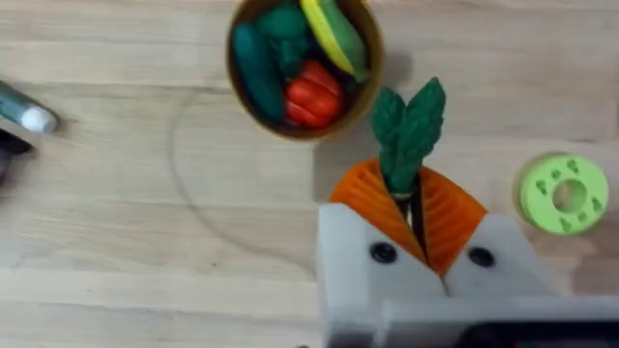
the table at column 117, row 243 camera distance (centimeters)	43
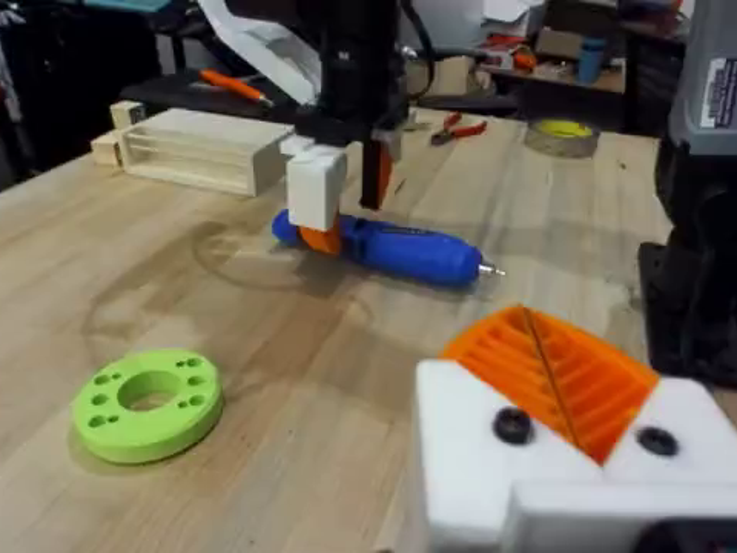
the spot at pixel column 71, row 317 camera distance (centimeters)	46
